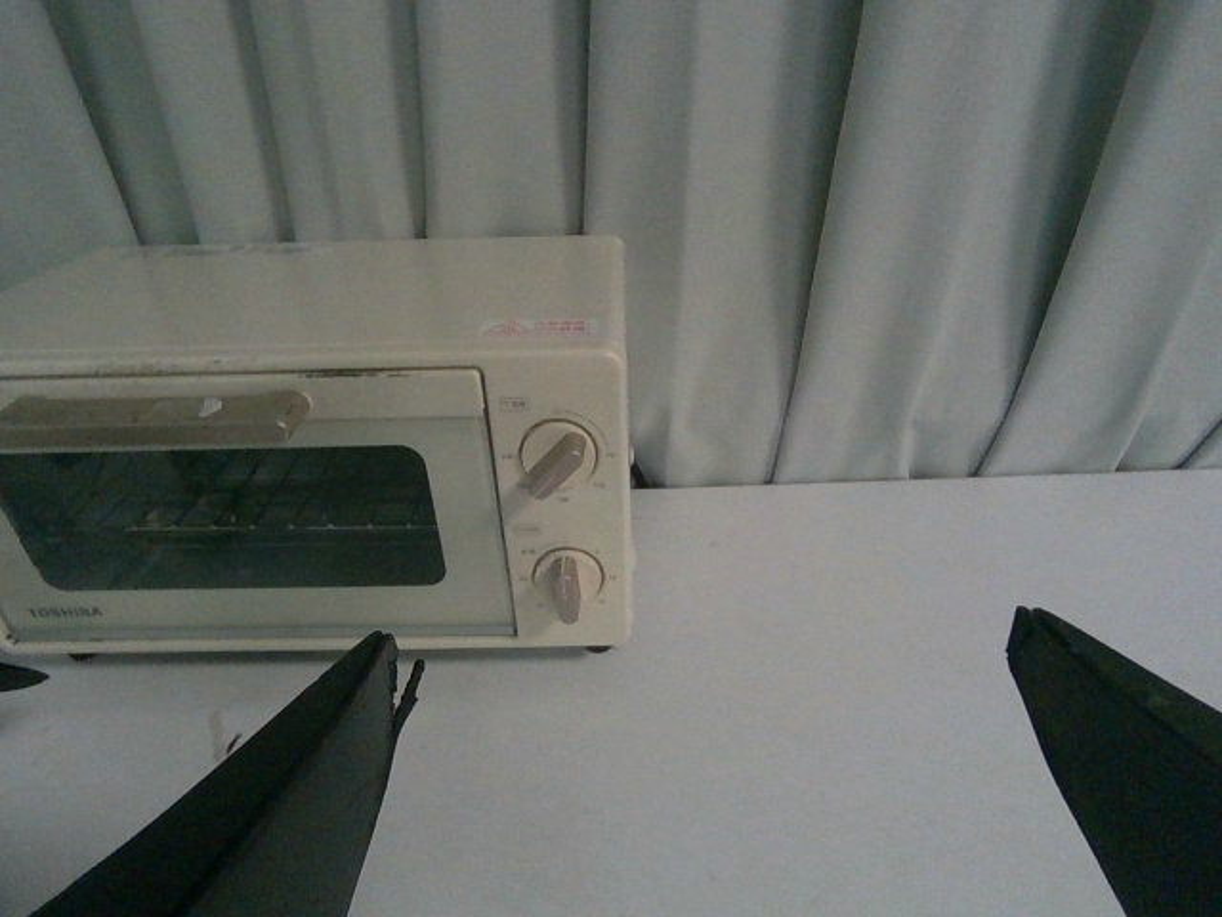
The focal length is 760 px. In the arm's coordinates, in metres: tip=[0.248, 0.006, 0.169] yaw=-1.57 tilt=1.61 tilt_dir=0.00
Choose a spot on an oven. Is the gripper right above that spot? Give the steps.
Oven: at (308, 440)
Spot straight below the gripper: below the image
Error right in the image ≈ -0.152 m
Error up in the image ≈ 0.242 m
Image right, in the arm's axes = (cos(yaw), sin(yaw)) = (cos(-1.57), sin(-1.57)) = (0.001, -1.000)
Image up, in the arm's axes = (-sin(yaw), cos(yaw)) = (1.000, 0.001)
Move = error right × image right + error up × image up = -0.152 × (0.001, -1.000) + 0.242 × (1.000, 0.001) = (0.242, 0.152) m
Goal = tip + move = (0.248, 0.006) + (0.242, 0.152) = (0.490, 0.158) m
Length of the move = √(0.242² + 0.152²) = 0.286 m
Lined up (within 0.02 m)? 0.286 ≥ 0.02, so no
